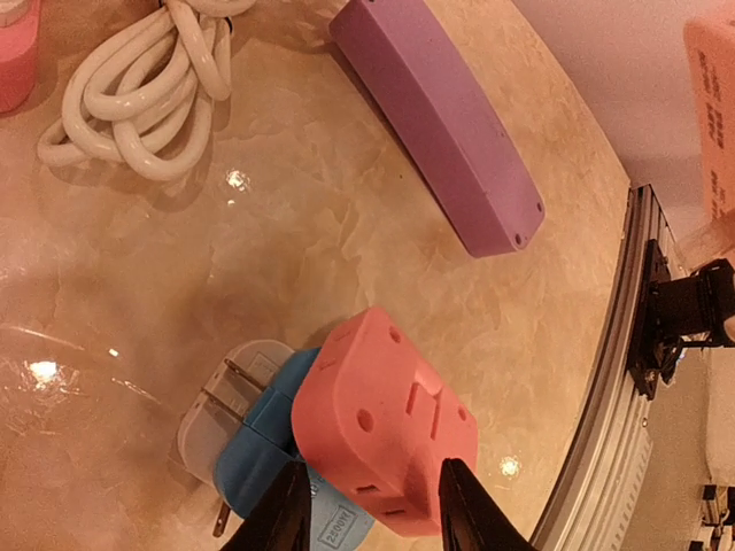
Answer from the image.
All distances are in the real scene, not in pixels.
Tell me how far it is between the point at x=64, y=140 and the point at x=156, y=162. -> 0.053 metres.
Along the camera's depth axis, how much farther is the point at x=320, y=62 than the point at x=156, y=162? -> 0.088 metres.
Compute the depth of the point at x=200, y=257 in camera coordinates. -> 0.143 metres.
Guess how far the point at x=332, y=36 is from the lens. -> 0.186 metres.
